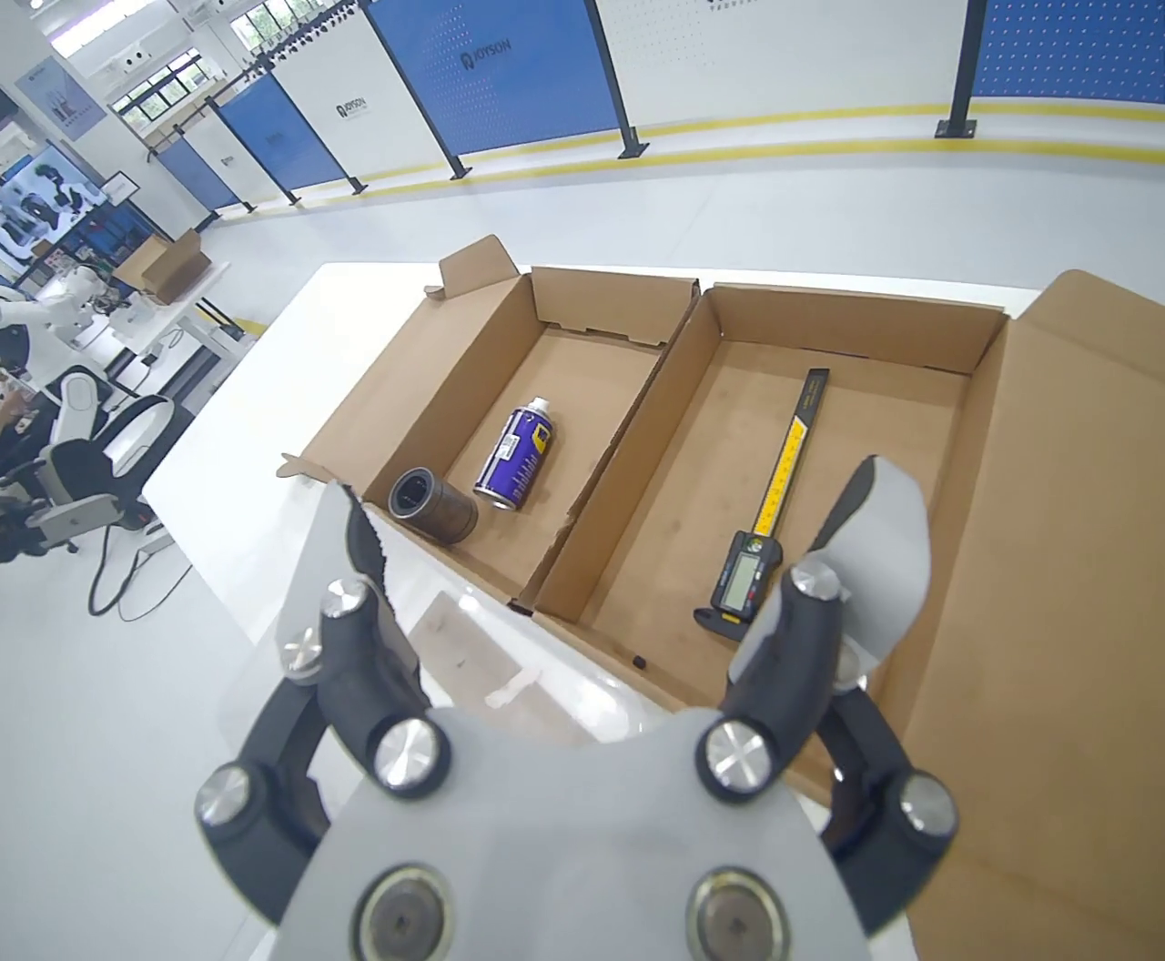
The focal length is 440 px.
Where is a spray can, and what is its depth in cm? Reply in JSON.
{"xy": [507, 475], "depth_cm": 39.9}
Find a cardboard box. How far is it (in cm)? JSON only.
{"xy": [164, 268], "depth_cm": 196.8}
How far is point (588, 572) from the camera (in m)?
0.34
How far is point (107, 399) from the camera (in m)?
2.79
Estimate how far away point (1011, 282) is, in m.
1.18
